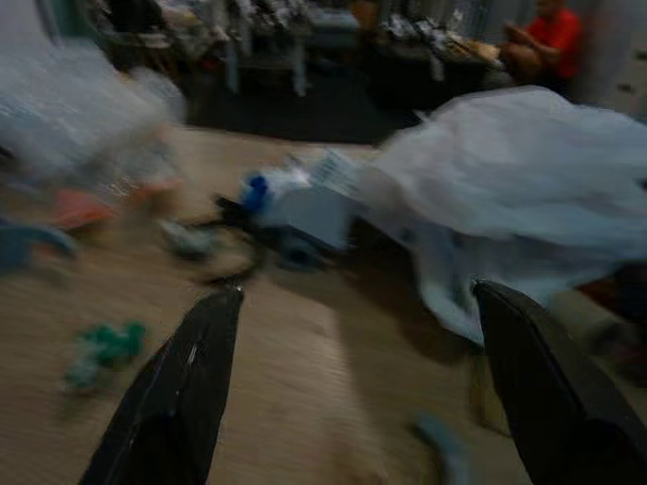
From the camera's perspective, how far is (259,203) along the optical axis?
34.7 cm

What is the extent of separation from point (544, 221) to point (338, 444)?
174mm

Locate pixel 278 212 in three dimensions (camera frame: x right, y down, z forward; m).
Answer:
(-0.037, -0.020, 0.334)

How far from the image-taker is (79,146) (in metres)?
0.362

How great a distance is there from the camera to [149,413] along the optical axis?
0.210 feet

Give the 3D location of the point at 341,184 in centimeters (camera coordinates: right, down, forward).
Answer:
(1.4, -4.4, 34.0)

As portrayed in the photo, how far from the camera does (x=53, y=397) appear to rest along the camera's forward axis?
0.710 feet

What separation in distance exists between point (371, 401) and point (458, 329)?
0.071 meters

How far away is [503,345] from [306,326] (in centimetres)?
20.5

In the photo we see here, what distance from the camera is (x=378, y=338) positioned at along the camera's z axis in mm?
286

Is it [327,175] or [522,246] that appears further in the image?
[327,175]

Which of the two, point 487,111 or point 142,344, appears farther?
point 487,111

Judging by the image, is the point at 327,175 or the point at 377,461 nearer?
the point at 377,461

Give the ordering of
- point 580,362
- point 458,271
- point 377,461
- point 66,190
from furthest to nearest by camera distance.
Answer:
point 66,190 > point 458,271 > point 377,461 > point 580,362

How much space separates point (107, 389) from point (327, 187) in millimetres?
204

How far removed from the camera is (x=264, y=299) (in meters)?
0.299

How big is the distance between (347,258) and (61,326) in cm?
20.9

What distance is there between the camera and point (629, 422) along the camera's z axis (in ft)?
0.206

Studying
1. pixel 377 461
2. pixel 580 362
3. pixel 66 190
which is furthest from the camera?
pixel 66 190

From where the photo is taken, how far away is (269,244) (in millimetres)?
347

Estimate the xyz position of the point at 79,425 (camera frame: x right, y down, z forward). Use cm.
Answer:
(-12.4, 9.6, 20.7)

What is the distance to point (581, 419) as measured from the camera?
2.55 inches

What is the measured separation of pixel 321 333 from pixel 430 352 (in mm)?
76
